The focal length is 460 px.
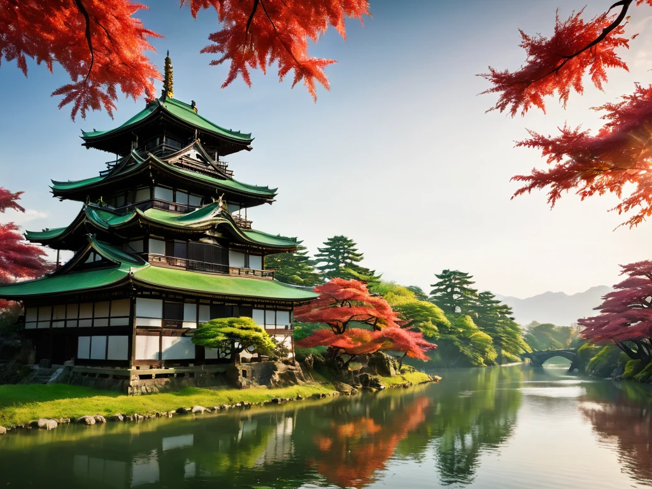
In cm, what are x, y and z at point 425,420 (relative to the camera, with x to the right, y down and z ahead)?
(397, 715, 1903)

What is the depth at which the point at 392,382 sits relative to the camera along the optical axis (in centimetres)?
3314

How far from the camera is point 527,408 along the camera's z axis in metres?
23.2

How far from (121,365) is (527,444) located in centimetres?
1616

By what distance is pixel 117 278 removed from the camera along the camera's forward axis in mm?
19271

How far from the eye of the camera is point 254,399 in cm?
2195

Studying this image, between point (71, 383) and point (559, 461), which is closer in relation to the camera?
point (559, 461)

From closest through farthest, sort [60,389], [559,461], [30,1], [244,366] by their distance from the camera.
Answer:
[30,1] < [559,461] < [60,389] < [244,366]

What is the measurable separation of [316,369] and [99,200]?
16905 mm

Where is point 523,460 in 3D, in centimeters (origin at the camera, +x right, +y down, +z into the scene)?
(530, 582, 1286)

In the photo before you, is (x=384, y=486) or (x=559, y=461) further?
(x=559, y=461)

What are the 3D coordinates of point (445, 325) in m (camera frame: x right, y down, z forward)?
(13.10, 9.02, 52.18)

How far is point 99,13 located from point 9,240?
1730 cm

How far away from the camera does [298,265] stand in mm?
49378

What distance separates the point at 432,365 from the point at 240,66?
5441 centimetres

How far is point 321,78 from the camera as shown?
19.3ft

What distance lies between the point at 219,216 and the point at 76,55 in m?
18.9

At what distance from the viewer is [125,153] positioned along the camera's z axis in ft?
96.7

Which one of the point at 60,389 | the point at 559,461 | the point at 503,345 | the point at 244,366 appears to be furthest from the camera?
the point at 503,345

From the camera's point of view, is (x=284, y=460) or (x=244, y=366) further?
(x=244, y=366)

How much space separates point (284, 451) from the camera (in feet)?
42.1

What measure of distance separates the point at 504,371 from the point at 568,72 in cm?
5262

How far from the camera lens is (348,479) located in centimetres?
1054
